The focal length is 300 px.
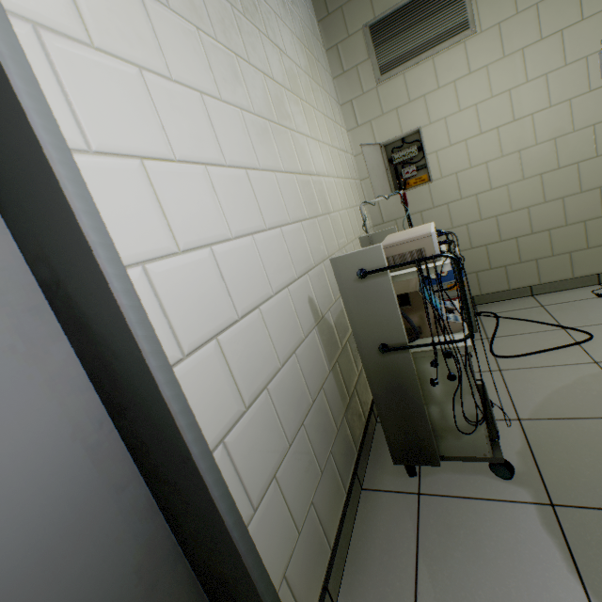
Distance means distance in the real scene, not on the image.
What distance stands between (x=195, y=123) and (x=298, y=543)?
56.3 inches

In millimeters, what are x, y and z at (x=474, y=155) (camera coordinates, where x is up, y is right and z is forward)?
(1338, 1598, 2771)

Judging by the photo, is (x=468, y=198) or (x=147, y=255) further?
(x=468, y=198)

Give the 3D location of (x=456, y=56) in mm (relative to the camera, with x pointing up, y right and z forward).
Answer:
(2102, 1340, 2592)

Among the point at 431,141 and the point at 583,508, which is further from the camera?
the point at 431,141

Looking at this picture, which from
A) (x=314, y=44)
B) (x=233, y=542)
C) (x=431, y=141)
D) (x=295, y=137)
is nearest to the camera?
(x=233, y=542)

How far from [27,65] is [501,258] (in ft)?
11.3

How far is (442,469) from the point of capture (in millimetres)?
1485

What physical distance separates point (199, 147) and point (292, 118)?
1.02m

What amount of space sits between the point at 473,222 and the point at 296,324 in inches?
99.2

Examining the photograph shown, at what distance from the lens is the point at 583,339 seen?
6.82 feet

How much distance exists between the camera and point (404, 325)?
54.5 inches

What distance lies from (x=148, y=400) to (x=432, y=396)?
1126mm

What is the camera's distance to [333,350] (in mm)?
1616

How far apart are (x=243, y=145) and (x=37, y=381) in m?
1.03

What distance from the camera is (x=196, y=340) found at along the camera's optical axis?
2.62ft

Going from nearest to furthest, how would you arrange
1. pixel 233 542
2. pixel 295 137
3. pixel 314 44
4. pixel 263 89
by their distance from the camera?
pixel 233 542 → pixel 263 89 → pixel 295 137 → pixel 314 44

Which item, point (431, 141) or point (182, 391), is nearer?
point (182, 391)

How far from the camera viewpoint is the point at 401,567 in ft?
3.78

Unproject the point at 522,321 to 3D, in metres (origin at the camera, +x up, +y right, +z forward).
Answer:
(-0.17, 1.89, 2.56)

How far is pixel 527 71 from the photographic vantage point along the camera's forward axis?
2.46m

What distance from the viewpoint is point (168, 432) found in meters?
0.72

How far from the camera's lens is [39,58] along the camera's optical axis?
591 millimetres
